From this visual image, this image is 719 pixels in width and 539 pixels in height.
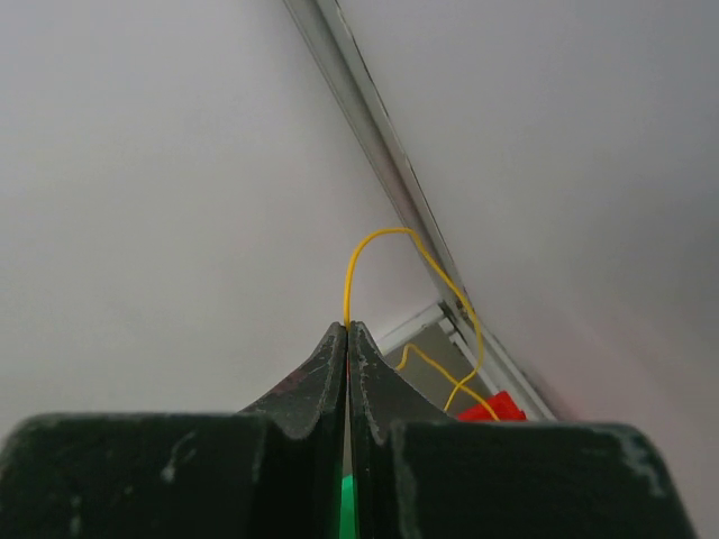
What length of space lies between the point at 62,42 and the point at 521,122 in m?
0.315

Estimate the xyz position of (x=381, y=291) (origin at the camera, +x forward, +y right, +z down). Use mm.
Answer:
(607, 30, 25)

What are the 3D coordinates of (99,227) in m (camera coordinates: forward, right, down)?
(0.402, -0.240, -0.042)

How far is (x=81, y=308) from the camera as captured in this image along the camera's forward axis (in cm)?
44.8

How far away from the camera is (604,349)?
0.936 feet

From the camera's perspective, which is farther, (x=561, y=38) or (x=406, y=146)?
(x=406, y=146)

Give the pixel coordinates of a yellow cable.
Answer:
(351, 270)

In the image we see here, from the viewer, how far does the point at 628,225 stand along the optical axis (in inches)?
7.38

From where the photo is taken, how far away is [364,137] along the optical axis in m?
0.420

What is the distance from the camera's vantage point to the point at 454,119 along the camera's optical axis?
0.280 meters

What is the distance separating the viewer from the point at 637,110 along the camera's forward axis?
0.148 m

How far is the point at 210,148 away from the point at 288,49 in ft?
0.359

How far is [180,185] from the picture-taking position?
16.01 inches

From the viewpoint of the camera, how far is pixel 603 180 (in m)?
0.186

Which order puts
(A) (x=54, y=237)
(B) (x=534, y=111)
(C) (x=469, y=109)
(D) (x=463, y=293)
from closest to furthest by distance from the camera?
(B) (x=534, y=111)
(C) (x=469, y=109)
(A) (x=54, y=237)
(D) (x=463, y=293)

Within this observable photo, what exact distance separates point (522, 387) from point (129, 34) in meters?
0.570

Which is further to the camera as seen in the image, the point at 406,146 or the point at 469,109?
the point at 406,146

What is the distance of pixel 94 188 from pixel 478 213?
1.071 ft
